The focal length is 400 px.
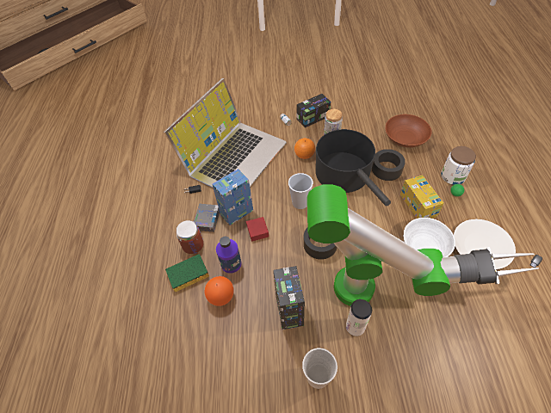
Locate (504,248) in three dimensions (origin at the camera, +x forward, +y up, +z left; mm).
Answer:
(1215, -128, -700)

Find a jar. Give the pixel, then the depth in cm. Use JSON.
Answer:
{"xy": [332, 120], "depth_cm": 144.3}

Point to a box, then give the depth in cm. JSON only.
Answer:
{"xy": [289, 297], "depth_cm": 98.2}

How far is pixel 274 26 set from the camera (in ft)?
6.707

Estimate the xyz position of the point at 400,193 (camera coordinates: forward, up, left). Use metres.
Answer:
(1.359, 0.046, -0.429)

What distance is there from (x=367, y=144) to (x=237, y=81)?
71.8cm

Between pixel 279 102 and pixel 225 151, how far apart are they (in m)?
0.358

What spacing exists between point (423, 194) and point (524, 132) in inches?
23.49

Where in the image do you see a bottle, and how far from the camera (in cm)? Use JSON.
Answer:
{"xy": [228, 255], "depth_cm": 113.8}

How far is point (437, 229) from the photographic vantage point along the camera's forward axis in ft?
4.069

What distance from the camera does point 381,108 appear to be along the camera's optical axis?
163.2 cm

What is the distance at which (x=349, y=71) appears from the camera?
1.789 meters

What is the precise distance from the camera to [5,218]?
4.534 ft

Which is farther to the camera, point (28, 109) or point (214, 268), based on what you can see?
point (28, 109)

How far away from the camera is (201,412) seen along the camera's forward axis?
39.02 inches

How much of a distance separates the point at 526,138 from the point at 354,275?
0.999m

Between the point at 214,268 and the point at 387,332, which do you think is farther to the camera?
the point at 214,268

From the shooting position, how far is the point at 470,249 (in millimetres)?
1223

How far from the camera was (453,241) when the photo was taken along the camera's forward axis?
1189 mm

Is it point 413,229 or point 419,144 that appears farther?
point 419,144
